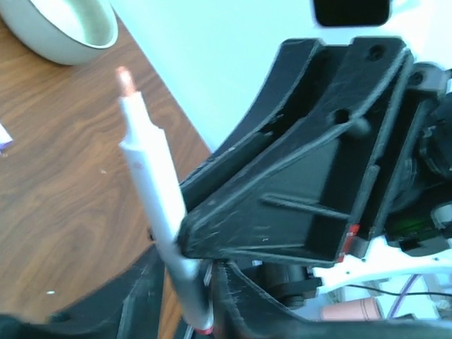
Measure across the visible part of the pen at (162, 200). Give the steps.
True span ≈ 1.3 cm
Edge pixels: (144, 207), (181, 194)
Apparent span = √((181 - 144)² + (207 - 194)²) = 39 px
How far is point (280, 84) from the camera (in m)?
0.156
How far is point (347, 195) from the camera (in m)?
0.142
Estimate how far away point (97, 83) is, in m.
0.469
